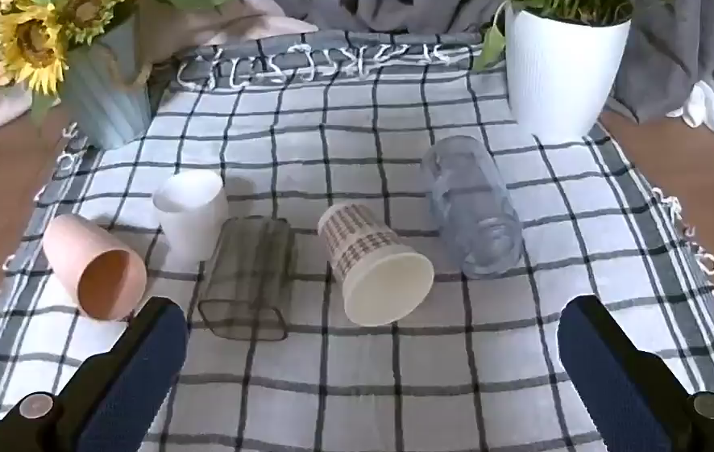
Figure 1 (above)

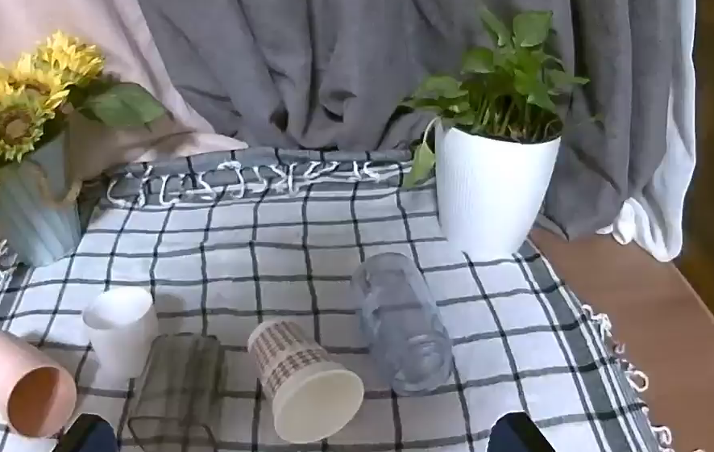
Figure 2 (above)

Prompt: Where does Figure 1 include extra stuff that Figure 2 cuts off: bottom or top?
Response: bottom

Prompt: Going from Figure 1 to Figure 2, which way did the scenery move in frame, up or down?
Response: down

